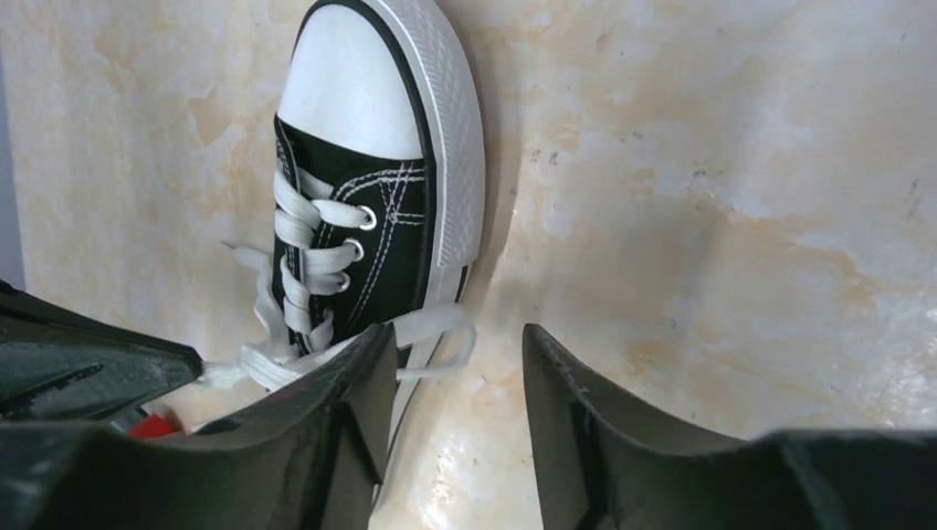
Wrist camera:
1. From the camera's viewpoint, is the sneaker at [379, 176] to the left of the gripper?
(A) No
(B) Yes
B
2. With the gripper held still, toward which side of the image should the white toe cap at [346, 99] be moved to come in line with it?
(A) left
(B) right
B
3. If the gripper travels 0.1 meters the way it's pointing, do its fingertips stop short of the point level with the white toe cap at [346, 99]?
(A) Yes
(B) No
B
